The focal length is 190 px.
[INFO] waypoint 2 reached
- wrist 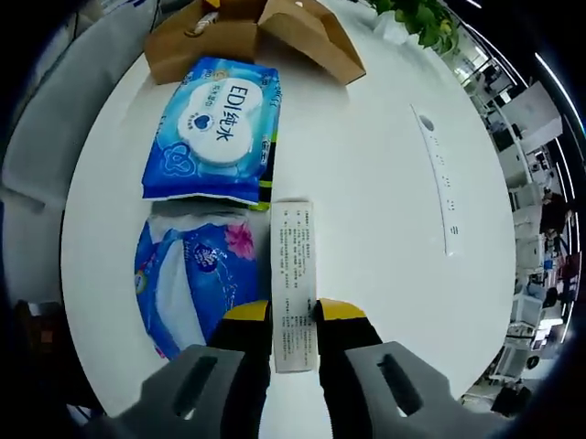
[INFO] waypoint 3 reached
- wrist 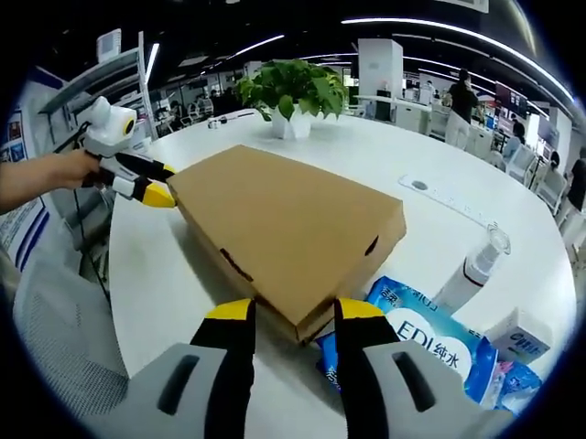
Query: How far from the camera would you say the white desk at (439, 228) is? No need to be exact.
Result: 257 mm.
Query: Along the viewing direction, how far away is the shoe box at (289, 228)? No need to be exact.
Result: 148 mm.
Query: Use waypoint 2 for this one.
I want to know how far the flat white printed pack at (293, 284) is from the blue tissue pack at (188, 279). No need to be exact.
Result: 68 mm.
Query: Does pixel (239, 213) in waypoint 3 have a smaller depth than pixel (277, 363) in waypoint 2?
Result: No.
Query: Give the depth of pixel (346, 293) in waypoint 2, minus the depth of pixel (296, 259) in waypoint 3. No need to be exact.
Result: 54 mm.
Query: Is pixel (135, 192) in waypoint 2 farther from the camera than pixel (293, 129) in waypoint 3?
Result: No.
